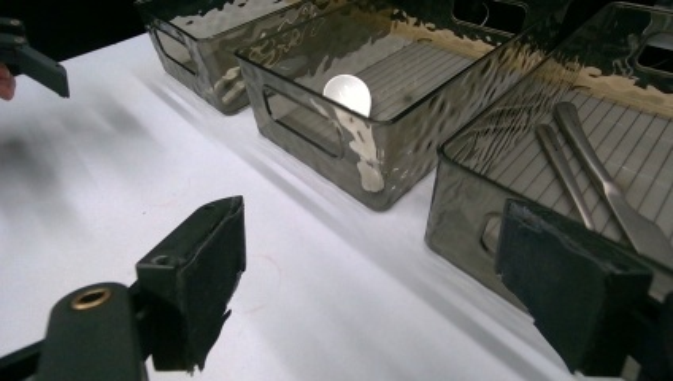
- sensor-to-spot at x=342, y=172 distance: 25 cm
- depth reading for the utensils located at x=592, y=162: 25 cm
- camera proximity the spot at x=573, y=246 vs the spot at x=318, y=165: the spot at x=573, y=246
- estimated depth of the spot at x=664, y=164: 25 cm
- the spot at x=659, y=153 depth value: 26 cm
- the spot at x=292, y=180 camera range: 27 cm
